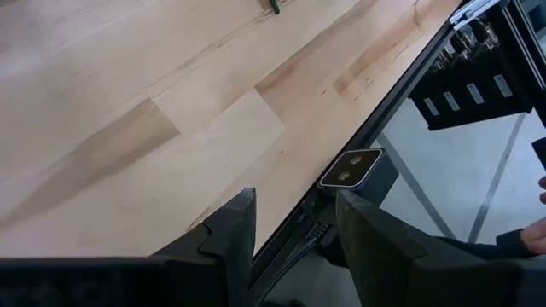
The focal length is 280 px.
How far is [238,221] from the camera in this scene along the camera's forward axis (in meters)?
0.08

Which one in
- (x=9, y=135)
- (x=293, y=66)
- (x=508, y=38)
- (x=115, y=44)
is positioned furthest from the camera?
(x=508, y=38)

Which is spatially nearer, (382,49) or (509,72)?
(382,49)

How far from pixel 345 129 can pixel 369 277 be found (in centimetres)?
19.8

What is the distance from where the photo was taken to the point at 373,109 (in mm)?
287

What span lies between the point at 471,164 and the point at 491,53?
1758mm

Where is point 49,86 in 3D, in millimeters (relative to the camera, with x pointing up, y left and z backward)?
(40, 132, -159)

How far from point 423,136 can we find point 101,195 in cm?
181.9

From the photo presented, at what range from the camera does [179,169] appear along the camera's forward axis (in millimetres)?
188

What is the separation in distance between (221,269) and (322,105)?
0.696ft

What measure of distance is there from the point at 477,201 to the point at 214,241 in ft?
7.52

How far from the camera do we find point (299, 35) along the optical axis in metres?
0.25

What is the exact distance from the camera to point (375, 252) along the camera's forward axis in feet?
0.25

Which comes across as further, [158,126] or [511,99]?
[511,99]

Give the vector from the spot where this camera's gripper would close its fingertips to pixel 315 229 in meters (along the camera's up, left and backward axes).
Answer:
(-0.036, -0.020, -0.097)

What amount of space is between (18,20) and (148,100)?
0.08 m

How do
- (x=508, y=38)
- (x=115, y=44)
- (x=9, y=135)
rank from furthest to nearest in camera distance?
(x=508, y=38)
(x=115, y=44)
(x=9, y=135)

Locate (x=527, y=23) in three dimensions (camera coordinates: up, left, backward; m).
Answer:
(0.225, -0.430, -0.465)

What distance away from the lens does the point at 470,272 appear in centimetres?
4.5

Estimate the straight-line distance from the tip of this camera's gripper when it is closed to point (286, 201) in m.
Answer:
0.12

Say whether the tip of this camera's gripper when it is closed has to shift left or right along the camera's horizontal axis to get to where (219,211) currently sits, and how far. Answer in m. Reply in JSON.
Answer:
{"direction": "left", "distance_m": 0.027}

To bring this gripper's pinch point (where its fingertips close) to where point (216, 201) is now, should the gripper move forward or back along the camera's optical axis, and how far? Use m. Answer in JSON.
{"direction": "forward", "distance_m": 0.087}

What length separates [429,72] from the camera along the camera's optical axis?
548mm

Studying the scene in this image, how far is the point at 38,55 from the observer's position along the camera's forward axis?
0.520 ft

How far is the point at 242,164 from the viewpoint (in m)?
0.21

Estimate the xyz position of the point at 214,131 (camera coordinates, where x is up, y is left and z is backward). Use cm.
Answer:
(1.8, 4.4, -20.3)

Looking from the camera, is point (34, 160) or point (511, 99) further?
point (511, 99)
